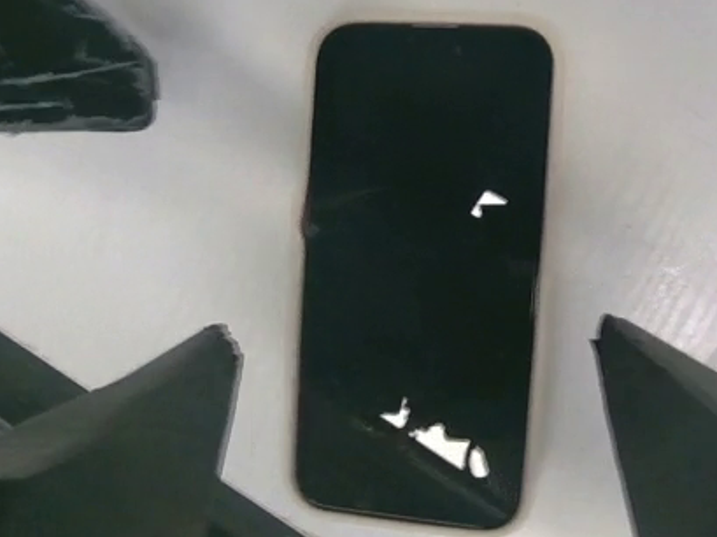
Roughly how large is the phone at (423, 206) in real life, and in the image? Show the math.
Real span ≈ 15.0 cm
Edges: (401, 519), (436, 25)
Span in the image = √((436 − 401)² + (519 − 25)²) = 495 px
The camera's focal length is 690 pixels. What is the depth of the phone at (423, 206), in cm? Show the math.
Depth = focal length × real span ÷ span in the image = 690 × 15.0 ÷ 495 = 20.9 cm
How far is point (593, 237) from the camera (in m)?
0.20
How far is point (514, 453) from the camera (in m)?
0.20
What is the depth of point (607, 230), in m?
0.20
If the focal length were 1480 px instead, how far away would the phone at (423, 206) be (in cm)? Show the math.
Depth = focal length × real span ÷ span in the image = 1480 × 15.0 ÷ 495 = 44.8 cm
